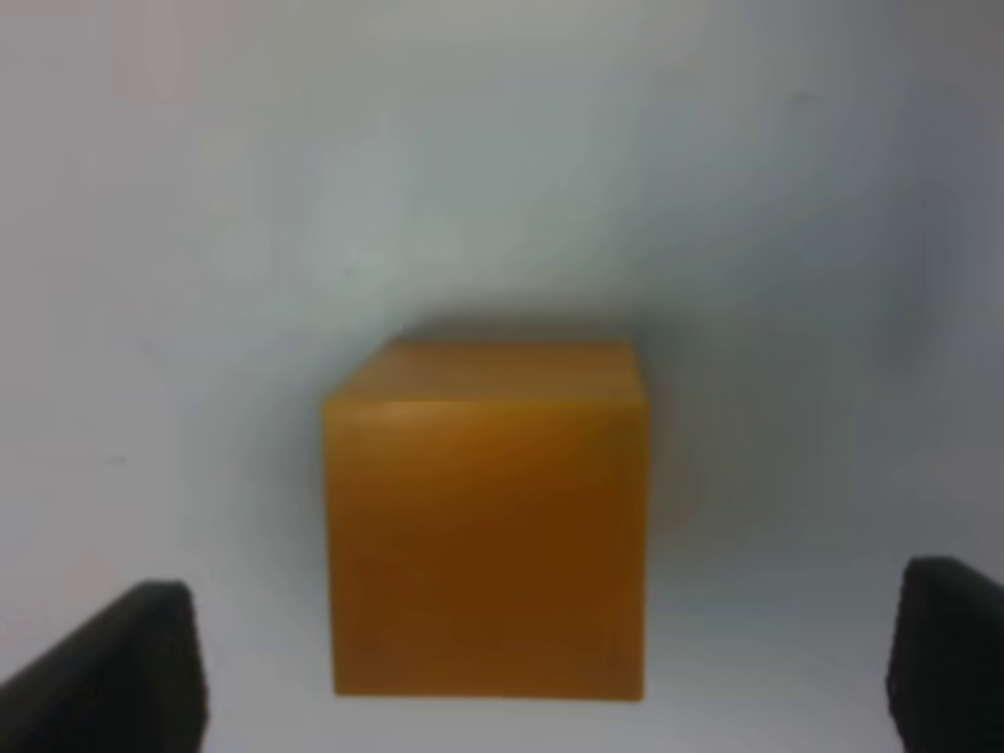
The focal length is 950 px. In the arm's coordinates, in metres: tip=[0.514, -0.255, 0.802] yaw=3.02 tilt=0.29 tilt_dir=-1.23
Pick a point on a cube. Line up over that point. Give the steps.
Cube: at (488, 520)
Where the gripper would land: (525, 615)
Error right in the image ≈ -0.005 m
Error up in the image ≈ 0.013 m
Image right, in the arm's axes = (cos(yaw), sin(yaw)) = (cos(3.02), sin(3.02)) = (-0.993, 0.121)
Image up, in the arm's axes = (-sin(yaw), cos(yaw)) = (-0.121, -0.993)
Move = error right × image right + error up × image up = -0.005 × (-0.993, 0.121) + 0.013 × (-0.121, -0.993) = (0.003, -0.014) m
Goal = tip + move = (0.514, -0.255) + (0.003, -0.014) = (0.517, -0.269) m
Distance to move = √(0.003² + (-0.014)²) = 0.014 m
Lined up to begin with (within 0.02 m)? 0.014 < 0.02, so yes
